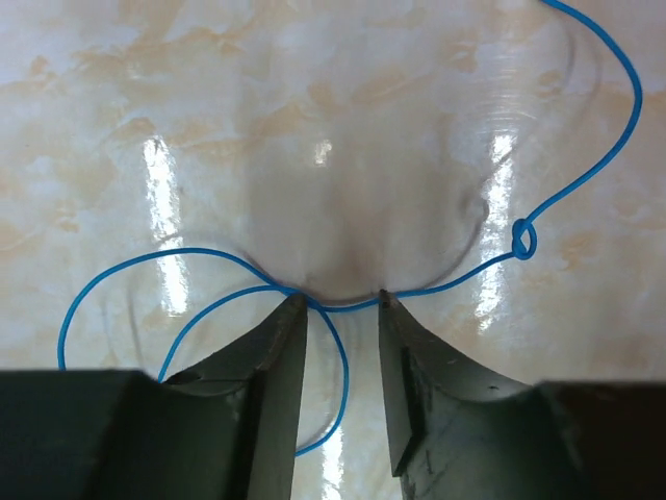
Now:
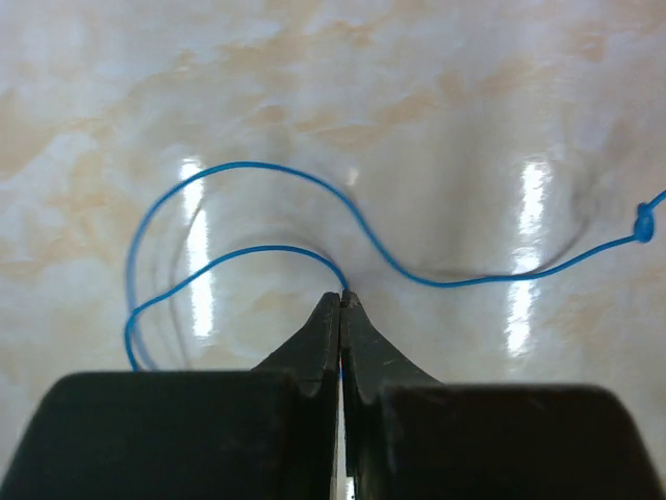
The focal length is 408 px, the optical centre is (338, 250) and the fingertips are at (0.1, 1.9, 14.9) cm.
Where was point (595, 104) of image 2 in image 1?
[470, 115]
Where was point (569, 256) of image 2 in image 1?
[461, 272]
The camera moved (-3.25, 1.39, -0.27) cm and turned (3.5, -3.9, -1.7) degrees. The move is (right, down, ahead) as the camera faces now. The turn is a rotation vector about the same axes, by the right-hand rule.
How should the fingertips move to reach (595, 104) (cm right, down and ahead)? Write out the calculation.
Match in image 1: (470, 115)
Lens distortion: small
Without the rotation = (470, 115) rotated by (-3.5, 3.9, 1.7) degrees = (502, 144)
Shift in x = 502 − 595 = -93 px
Pixels from centre = 502 − 338 = 164 px
Depth = (focal length × move right − pixels from centre × move ahead) / shift = (408 × (-3.25) − 164 × (-0.27)) / (-93) = (-1326 − (-44.28)) / (-93) = -1281.72 / (-93) = 13.8 cm
Right of the camera = (x − centre x) × depth / focal length = (595 − 338) × 13.8 / 408 = 8.7 cm
Down from the camera = (y − centre y) × depth / focal length = (104 − 250) × 13.8 / 408 = -4.9 cm
From the fingertips = (right, down, depth) − fingertips = (8.7, -4.9, 13.8) − (0.1, 1.9, 14.9) = (8.6, -6.8, -1.1) cm
Would the fingertips close on that exact spot? no
